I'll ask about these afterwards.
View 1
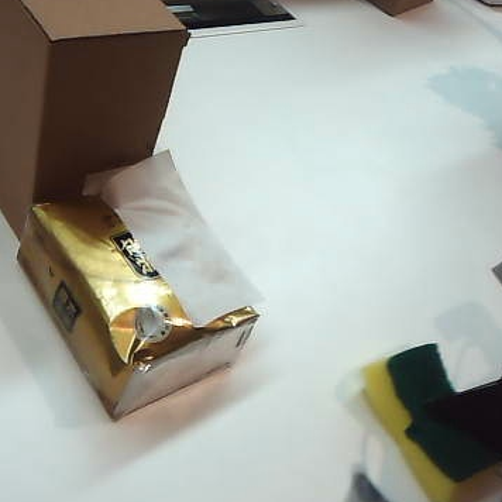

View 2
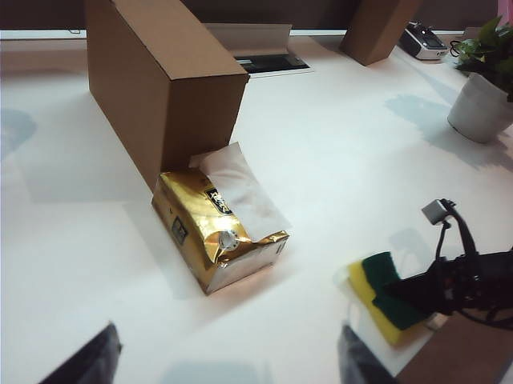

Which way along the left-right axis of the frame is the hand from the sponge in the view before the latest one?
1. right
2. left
2. left

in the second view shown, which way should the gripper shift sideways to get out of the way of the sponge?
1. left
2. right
1. left

